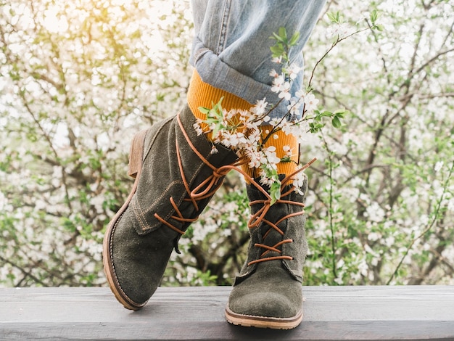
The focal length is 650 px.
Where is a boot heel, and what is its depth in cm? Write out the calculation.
Position in the image: (136, 154)
Edge pixels: (132, 177), (141, 130)
Apparent span = sqrt((141 - 132)**2 + (177 - 130)**2) = 48 px
Actual span ~ 7.3 cm
Distance from the camera = focal length * actual span / apparent span = 650 * 7.3 / 48 = 98.9 cm
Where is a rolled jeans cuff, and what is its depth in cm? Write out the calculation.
Position in the image: (233, 79)
Edge pixels: (192, 54), (286, 111)
Apparent span = sqrt((286 - 192)**2 + (111 - 54)**2) = 110 px
Actual span ~ 13.7 cm
Distance from the camera = focal length * actual span / apparent span = 650 * 13.7 / 110 = 81.0 cm
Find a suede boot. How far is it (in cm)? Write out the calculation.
Position in the image: (159, 204)
Edge pixels: (119, 300), (193, 114)
Apparent span = sqrt((193 - 119)**2 + (300 - 114)**2) = 200 px
Actual span ~ 27.9 cm
Distance from the camera = focal length * actual span / apparent span = 650 * 27.9 / 200 = 90.7 cm
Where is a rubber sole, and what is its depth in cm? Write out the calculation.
Position in the image: (111, 227)
Edge pixels: (117, 300), (137, 133)
Apparent span = sqrt((137 - 117)**2 + (300 - 133)**2) = 168 px
Actual span ~ 23.5 cm
Distance from the camera = focal length * actual span / apparent span = 650 * 23.5 / 168 = 90.9 cm
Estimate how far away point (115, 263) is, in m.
0.894
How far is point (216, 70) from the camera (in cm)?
80.7
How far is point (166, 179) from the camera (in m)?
0.911
